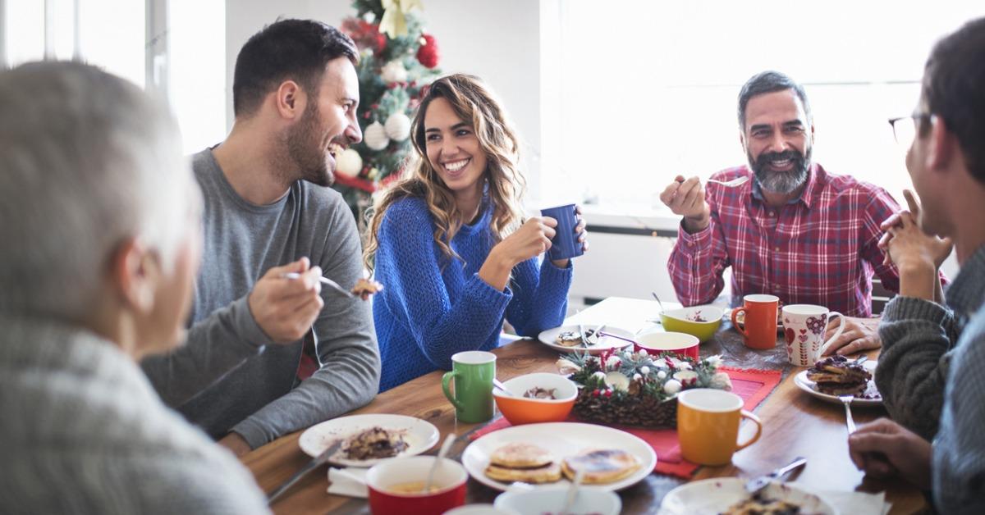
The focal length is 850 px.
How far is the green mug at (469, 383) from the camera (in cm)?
150.0
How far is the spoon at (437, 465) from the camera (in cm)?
114.4
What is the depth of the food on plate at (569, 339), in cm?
206.6
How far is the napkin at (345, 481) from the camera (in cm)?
122.1
